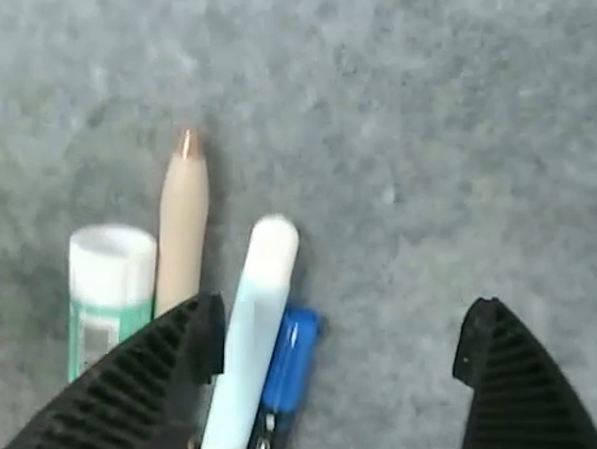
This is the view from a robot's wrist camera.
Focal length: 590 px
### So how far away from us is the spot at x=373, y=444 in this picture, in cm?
16.3 cm.

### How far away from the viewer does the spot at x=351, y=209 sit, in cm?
13.8 cm.

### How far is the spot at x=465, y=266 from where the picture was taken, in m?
0.143 m.

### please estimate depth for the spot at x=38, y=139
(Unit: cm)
13.4 cm.

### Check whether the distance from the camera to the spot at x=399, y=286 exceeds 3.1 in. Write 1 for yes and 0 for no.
1

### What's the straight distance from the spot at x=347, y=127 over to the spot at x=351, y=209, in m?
0.019 m.

